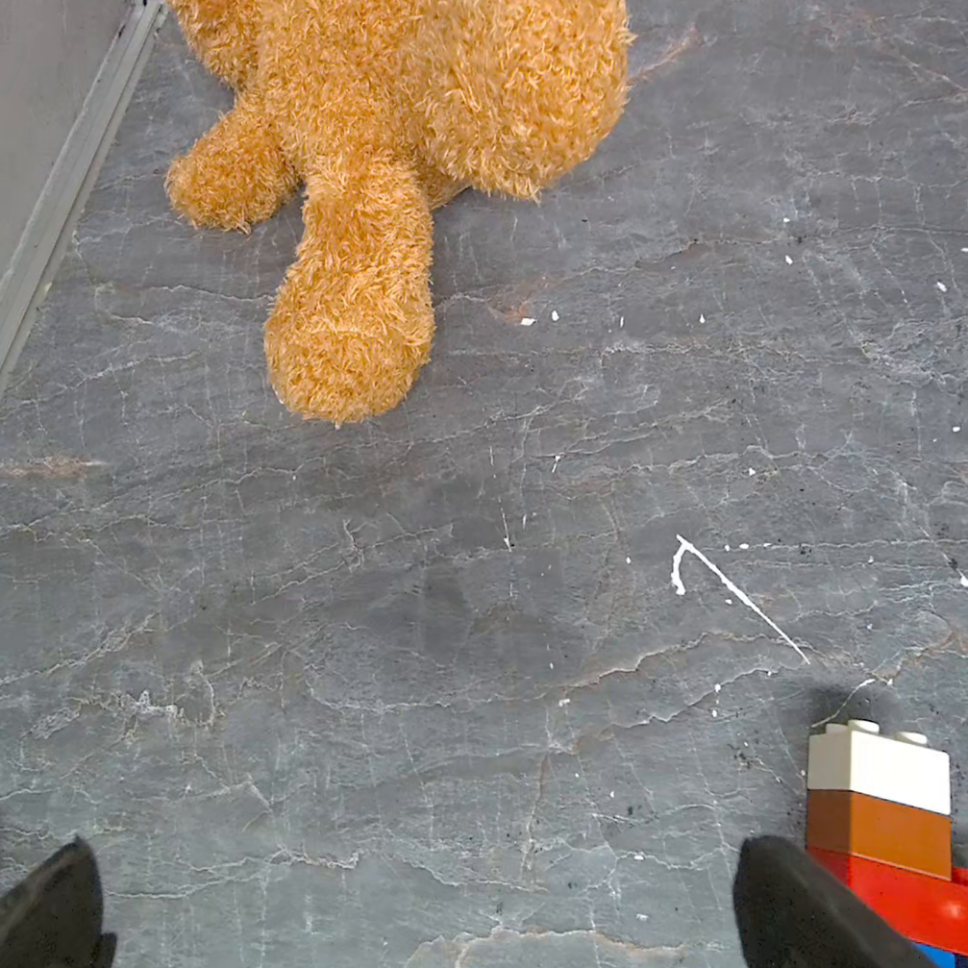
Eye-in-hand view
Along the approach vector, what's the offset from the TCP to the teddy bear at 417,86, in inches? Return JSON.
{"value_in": 9.0}
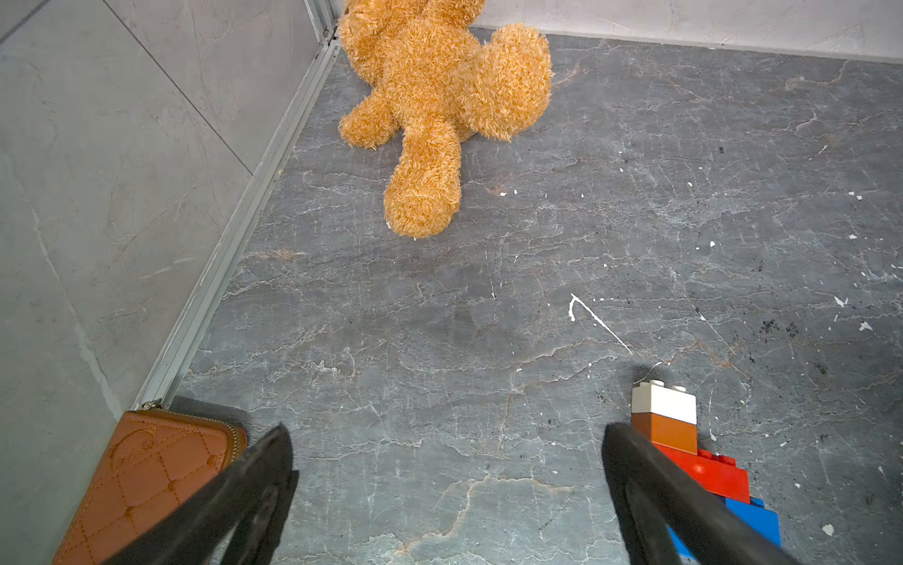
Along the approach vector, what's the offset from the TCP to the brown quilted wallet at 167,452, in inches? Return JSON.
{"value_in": 3.7}
